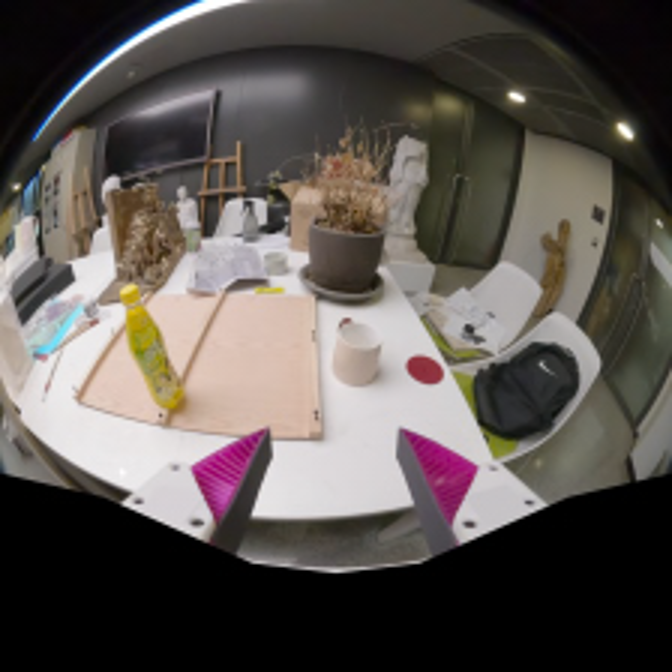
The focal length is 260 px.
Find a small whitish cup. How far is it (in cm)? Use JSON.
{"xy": [358, 352], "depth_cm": 46.6}
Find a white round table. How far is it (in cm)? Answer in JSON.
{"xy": [331, 451], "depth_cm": 39.4}
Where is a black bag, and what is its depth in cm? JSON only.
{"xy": [529, 388], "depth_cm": 73.1}
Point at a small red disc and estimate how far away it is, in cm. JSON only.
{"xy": [424, 370], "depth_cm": 56.9}
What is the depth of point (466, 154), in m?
2.45
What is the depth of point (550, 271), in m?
2.36
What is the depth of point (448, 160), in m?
2.53
